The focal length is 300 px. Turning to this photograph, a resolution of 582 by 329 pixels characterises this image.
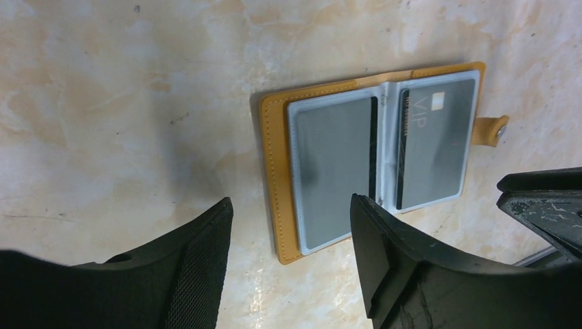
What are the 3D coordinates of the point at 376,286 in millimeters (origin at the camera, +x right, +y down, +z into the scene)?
(29, 44, 106)

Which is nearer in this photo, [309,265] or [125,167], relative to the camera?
[125,167]

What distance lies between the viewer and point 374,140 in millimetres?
180

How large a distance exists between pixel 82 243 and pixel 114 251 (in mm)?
14

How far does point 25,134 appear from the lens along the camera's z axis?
0.355 feet

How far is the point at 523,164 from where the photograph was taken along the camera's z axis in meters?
0.30

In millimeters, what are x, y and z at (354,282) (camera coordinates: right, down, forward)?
(46, 92, 232)

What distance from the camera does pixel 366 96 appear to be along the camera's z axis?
0.552ft

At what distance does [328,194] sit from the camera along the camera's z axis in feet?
0.57

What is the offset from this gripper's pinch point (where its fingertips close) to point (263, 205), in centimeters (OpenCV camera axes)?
(-1.9, 0.4, 1.9)

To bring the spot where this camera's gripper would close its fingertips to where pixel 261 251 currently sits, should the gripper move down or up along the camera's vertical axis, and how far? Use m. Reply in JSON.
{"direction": "down", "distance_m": 0.033}

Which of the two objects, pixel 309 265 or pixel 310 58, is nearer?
pixel 310 58

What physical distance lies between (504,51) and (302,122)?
18.8 centimetres

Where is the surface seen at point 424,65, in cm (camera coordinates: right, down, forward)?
(8.4, -6.5, 19.3)

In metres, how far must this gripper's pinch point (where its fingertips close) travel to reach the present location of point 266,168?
0.02

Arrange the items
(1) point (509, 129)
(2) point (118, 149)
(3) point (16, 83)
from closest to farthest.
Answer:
(3) point (16, 83) < (2) point (118, 149) < (1) point (509, 129)

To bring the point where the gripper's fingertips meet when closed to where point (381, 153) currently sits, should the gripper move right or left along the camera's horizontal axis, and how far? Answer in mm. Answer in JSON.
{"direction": "right", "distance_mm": 54}

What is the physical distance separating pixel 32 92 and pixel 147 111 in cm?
3.7

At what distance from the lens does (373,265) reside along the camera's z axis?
0.361 ft

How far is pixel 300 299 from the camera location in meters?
0.21

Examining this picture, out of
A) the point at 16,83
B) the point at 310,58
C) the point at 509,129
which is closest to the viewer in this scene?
the point at 16,83

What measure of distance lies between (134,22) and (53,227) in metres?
0.09

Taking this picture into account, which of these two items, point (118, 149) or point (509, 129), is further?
point (509, 129)

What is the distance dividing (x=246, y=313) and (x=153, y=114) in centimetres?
13.5

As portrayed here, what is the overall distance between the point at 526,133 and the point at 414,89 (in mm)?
189

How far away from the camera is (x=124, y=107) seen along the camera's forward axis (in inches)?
4.75

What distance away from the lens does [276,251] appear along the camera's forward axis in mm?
178
